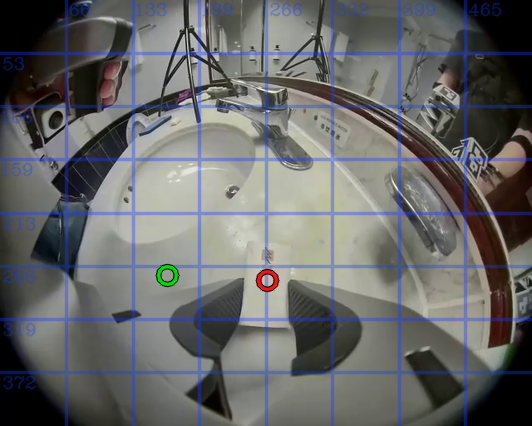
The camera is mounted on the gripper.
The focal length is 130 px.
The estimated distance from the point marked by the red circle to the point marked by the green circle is 4.4in.
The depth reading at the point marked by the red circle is 3.9in.
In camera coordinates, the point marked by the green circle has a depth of 4.2in.
